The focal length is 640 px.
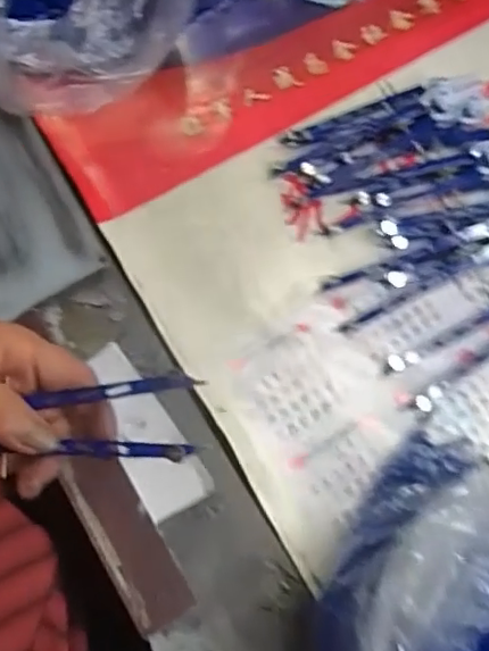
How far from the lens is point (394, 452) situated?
0.425 metres

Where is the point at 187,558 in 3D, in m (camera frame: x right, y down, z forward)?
(-0.038, 0.136, 0.395)

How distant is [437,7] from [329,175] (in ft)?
0.604

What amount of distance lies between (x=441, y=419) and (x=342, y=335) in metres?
0.080

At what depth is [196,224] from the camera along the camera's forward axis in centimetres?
44.2

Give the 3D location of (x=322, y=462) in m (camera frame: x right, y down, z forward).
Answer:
(0.045, 0.083, 0.420)

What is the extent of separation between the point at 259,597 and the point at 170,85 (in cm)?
35.7

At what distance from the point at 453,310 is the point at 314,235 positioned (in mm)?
107

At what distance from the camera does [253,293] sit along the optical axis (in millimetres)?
438

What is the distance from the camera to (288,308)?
439mm

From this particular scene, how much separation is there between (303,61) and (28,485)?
0.368 meters

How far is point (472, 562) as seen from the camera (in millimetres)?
335

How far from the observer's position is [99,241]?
0.422m

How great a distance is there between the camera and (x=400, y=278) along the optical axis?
0.444 meters

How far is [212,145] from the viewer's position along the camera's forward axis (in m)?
0.458

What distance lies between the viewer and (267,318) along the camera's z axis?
43.6 centimetres

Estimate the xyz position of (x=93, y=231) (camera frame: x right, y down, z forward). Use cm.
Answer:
(-10.6, -6.8, 42.5)

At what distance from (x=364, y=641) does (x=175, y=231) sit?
0.264m
